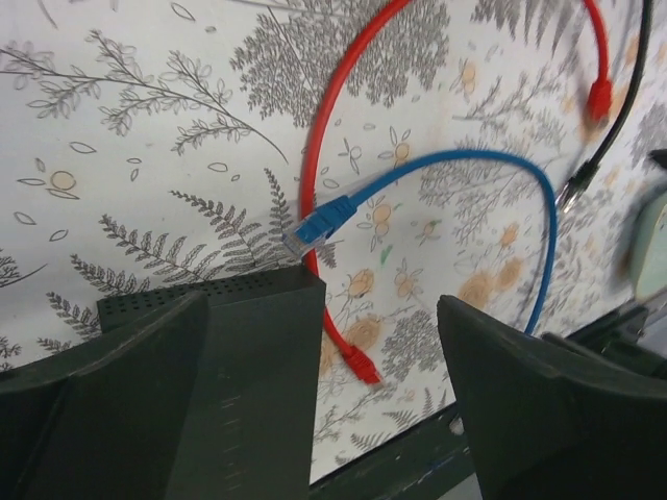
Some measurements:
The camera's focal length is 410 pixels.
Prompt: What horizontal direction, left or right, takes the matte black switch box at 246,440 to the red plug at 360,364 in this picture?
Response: Right.

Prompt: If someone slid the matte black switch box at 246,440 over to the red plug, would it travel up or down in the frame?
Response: Up.

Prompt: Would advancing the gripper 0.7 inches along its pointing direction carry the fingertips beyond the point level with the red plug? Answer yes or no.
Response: No.

